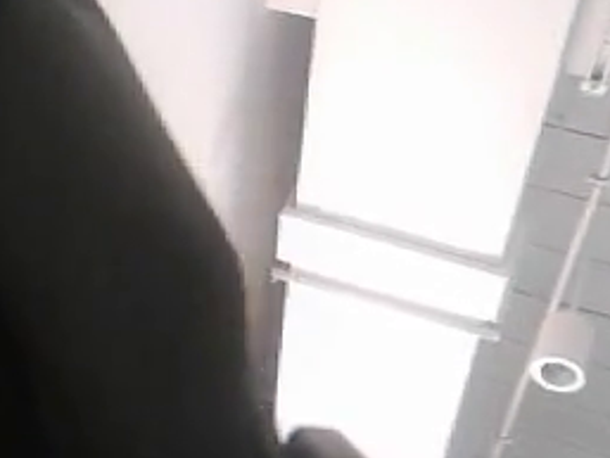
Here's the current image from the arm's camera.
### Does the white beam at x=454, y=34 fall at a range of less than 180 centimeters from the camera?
no

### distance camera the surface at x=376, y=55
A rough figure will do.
Depth: 238 centimeters.

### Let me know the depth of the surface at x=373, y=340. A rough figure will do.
289 centimeters from the camera.

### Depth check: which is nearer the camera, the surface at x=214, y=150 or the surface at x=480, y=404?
The surface at x=214, y=150 is in front.

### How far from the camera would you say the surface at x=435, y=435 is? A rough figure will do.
304 centimeters, roughly.

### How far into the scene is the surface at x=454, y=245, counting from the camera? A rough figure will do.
Estimated at 262 centimeters.

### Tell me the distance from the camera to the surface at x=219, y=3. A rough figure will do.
The surface at x=219, y=3 sits about 221 centimeters away.

